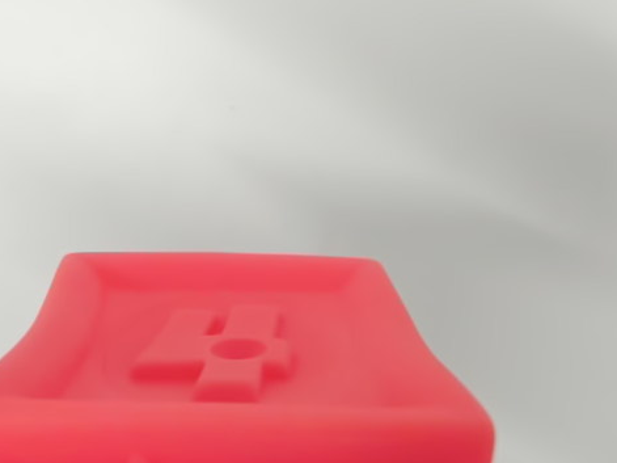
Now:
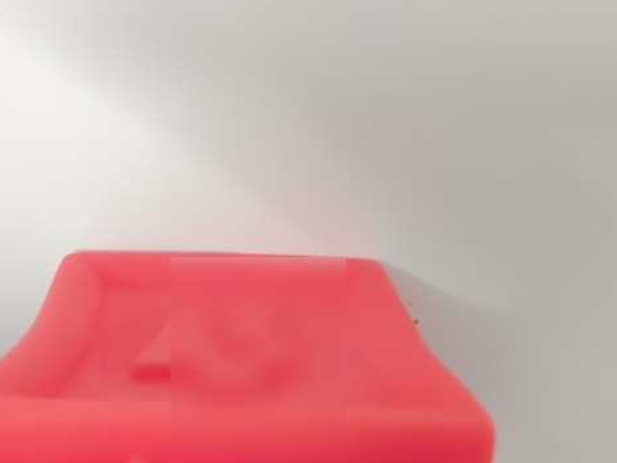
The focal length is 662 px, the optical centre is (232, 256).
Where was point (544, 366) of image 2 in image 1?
[311, 129]
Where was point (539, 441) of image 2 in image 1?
[317, 177]
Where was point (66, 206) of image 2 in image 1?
[28, 57]
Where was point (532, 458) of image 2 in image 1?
[316, 189]
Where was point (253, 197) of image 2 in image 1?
[131, 41]
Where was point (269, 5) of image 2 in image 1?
out of view
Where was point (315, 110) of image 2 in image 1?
out of view
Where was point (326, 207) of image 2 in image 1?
[172, 44]
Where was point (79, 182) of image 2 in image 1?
[34, 42]
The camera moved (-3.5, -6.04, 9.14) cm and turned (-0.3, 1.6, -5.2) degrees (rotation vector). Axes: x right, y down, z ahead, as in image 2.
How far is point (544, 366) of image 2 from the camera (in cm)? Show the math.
Same point in image 1: (311, 129)
Lens distortion: small
With the camera's turn undone = (311, 129) rotated by (0.3, -1.6, 5.2) degrees = (304, 133)
Parallax in x = 304 - 544 = -240 px
Pixels from centre = 304 - 232 = 72 px
Depth = (focal length * move right - pixels from centre * move ahead) / parallax = (662 * (-3.5) - 72 * 9.14) / (-240) = (-2317 - 658.08) / (-240) = -2975.08 / (-240) = 12.4 cm
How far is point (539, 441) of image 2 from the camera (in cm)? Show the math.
Same point in image 1: (317, 177)
Lens distortion: small
With the camera's turn undone = (317, 177) rotated by (0.3, -1.6, 5.2) degrees = (305, 181)
Parallax in y = 181 - 441 = -260 px
Pixels from centre = 181 - 256 = -75 px
Depth = (focal length * move down - pixels from centre * move ahead) / parallax = (662 * (-6.04) - (-75) * 9.14) / (-260) = (-3998.48 - (-685.5)) / (-260) = -3312.98 / (-260) = 12.7 cm
